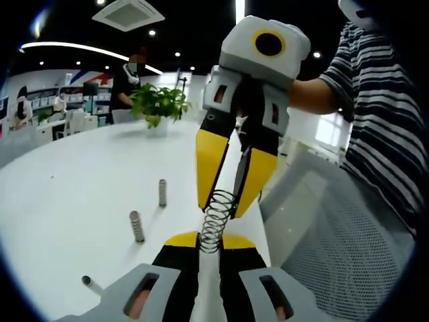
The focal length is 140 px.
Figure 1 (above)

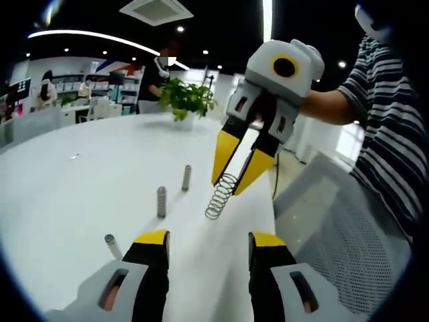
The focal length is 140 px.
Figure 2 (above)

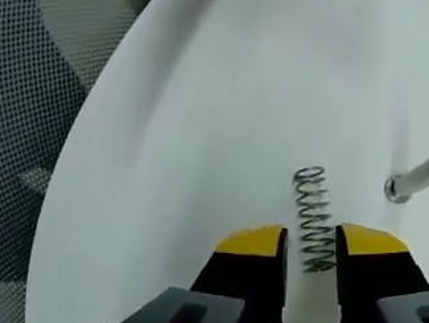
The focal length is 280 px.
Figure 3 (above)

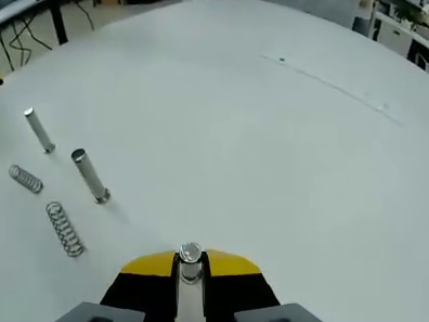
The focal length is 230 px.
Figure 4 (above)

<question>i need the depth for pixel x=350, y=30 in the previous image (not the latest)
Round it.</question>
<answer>16 cm</answer>
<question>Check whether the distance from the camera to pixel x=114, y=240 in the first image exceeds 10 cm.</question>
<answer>yes</answer>
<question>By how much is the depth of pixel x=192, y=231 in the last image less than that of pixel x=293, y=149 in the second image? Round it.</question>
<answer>411 cm</answer>
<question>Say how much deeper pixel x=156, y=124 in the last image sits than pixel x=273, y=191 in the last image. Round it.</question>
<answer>5 cm</answer>
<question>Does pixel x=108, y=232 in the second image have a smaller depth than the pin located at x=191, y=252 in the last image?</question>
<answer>no</answer>
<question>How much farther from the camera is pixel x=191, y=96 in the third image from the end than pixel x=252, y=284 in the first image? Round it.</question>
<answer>72 cm</answer>
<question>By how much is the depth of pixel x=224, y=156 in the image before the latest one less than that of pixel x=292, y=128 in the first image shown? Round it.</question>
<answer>372 cm</answer>
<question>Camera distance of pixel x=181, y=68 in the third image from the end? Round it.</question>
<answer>415 cm</answer>
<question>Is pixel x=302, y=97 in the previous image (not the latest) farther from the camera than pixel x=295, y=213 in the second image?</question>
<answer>no</answer>
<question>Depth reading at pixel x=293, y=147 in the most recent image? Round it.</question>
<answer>24 cm</answer>
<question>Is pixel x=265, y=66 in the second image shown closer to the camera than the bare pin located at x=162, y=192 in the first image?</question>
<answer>yes</answer>
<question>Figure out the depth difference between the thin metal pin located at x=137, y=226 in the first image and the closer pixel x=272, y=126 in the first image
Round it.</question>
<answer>6 cm</answer>
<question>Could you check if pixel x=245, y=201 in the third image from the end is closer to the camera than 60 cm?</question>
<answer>yes</answer>
